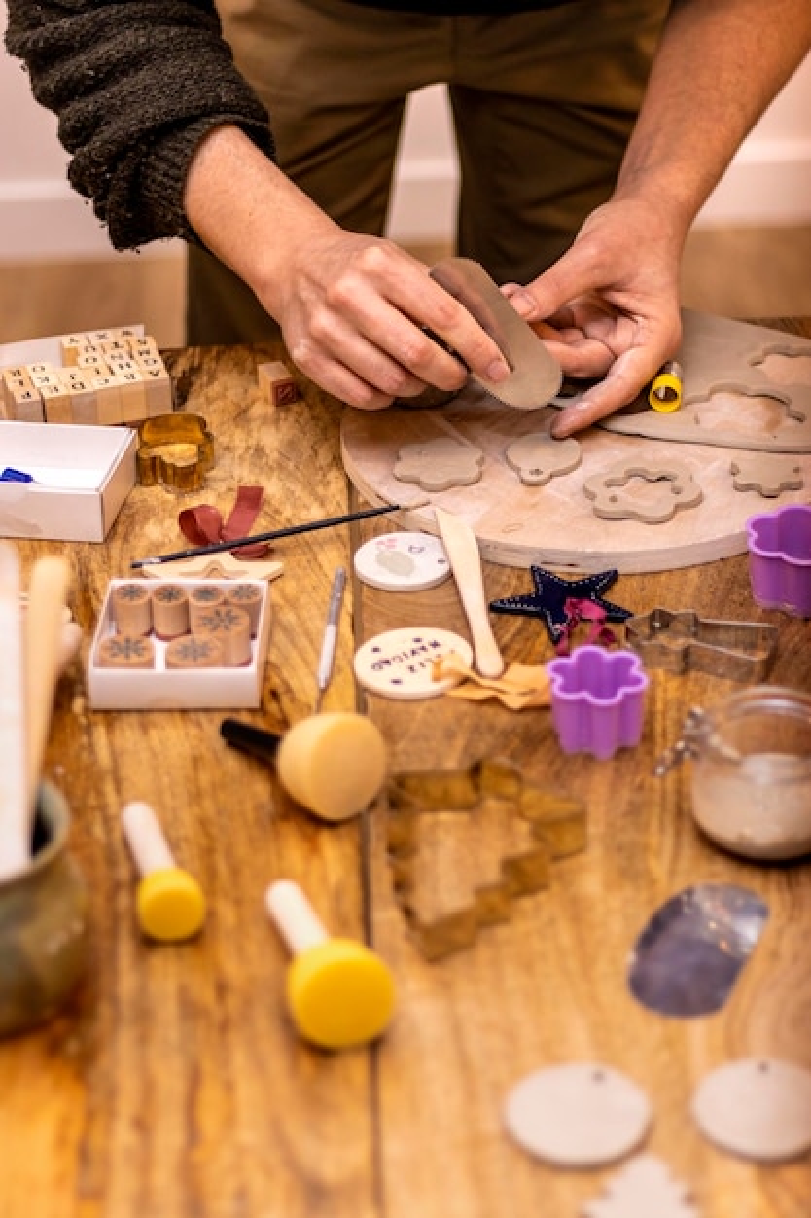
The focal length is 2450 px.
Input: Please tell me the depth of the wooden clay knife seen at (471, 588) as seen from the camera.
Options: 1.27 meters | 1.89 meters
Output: 1.27 meters
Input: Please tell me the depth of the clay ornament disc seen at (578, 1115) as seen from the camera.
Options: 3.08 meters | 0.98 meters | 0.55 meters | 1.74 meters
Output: 0.98 meters
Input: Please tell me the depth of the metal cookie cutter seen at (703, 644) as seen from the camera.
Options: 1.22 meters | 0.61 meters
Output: 1.22 meters
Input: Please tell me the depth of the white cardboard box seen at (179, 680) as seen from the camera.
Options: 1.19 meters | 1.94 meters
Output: 1.19 meters
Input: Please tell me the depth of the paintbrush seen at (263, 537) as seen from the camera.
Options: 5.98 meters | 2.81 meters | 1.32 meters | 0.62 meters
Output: 1.32 meters
